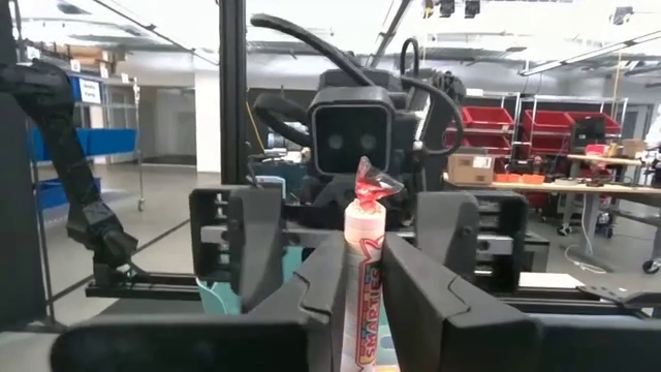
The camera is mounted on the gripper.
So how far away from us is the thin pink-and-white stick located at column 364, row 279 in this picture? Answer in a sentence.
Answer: The depth at the thin pink-and-white stick located at column 364, row 279 is 10 centimeters.
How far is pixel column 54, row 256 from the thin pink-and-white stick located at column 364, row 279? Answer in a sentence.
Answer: Measured point to point, pixel column 54, row 256 and the thin pink-and-white stick located at column 364, row 279 are 360 centimeters apart.
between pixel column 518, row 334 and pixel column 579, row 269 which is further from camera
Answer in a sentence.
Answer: Comparing pixel column 579, row 269 and pixel column 518, row 334, the more distant object is pixel column 579, row 269.
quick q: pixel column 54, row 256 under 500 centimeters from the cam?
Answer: Yes
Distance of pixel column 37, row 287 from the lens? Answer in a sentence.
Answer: Relative to the camera, pixel column 37, row 287 sits at a depth of 184 centimeters.
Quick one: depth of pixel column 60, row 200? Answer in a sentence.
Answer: The distance between the lens and pixel column 60, row 200 is 333 centimeters.
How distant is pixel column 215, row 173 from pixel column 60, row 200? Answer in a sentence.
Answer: The real-world distance between pixel column 60, row 200 and pixel column 215, row 173 is approximately 229 centimeters.
